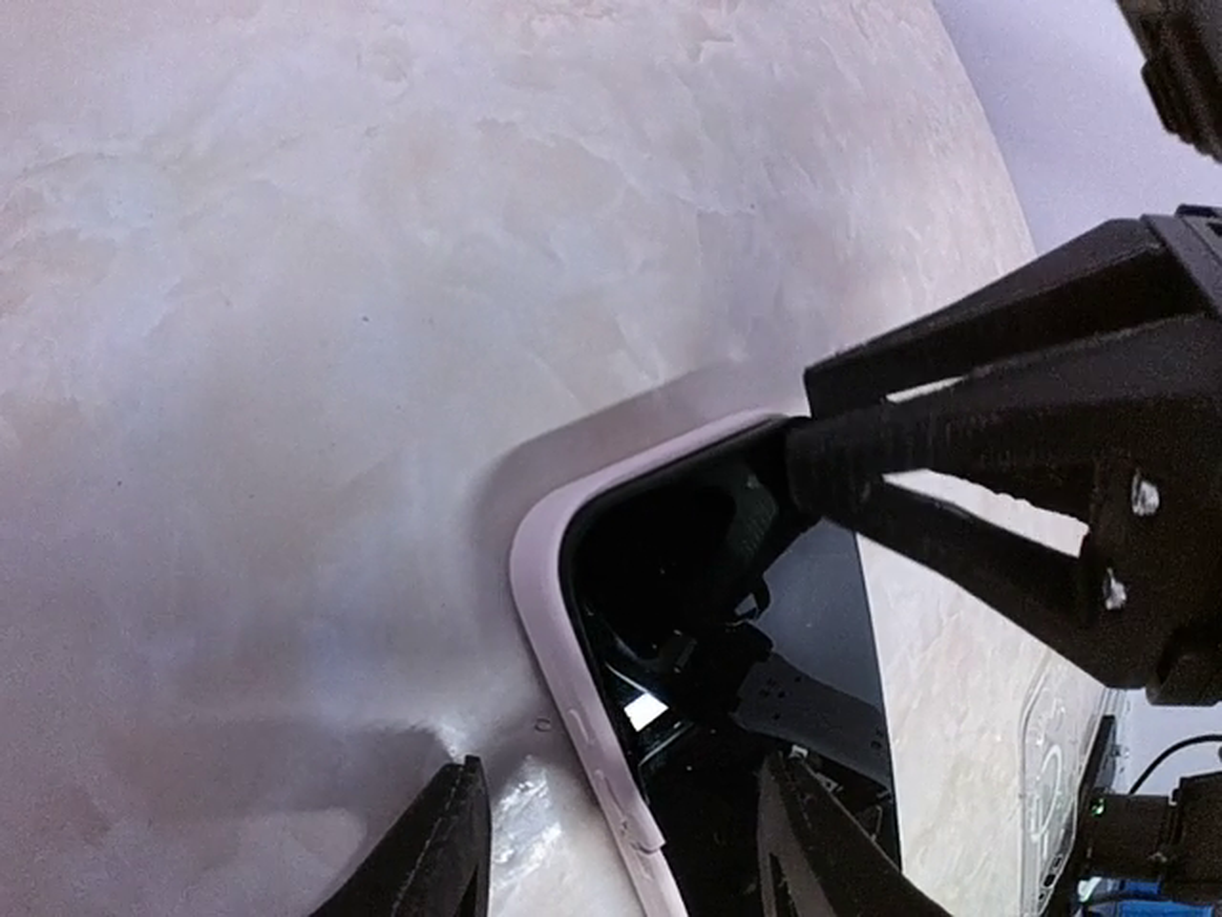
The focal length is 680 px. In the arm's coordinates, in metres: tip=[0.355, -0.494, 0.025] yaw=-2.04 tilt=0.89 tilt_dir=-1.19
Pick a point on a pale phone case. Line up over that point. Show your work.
Pale phone case: pixel (539, 575)
Spot straight below the gripper: (576, 776)
Error right in the picture ~ -0.009 m
Error up in the picture ~ 0.033 m
Picture right, in the arm's axes = (cos(yaw), sin(yaw)) = (cos(-2.04), sin(-2.04)) = (-0.452, -0.892)
Picture up, in the arm's axes = (-sin(yaw), cos(yaw)) = (0.892, -0.452)
Move = error right * picture right + error up * picture up = -0.009 * (-0.452, -0.892) + 0.033 * (0.892, -0.452) = (0.034, -0.007) m
New position = tip + move = (0.355, -0.494) + (0.034, -0.007) = (0.389, -0.501) m
Distance to move = sqrt(0.034**2 + (-0.007)**2) = 0.035 m
Lined up before moving (within 0.02 m)? 0.035 >= 0.02, so no
